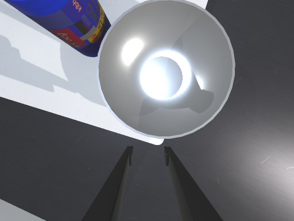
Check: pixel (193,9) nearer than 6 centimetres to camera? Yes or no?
no
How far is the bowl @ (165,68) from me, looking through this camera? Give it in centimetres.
20.7 centimetres
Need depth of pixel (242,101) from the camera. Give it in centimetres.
21.1 centimetres
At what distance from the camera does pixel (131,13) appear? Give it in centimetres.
15.9 centimetres
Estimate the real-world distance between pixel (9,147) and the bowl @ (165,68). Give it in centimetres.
31.0 centimetres
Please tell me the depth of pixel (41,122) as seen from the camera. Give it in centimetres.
22.8 centimetres
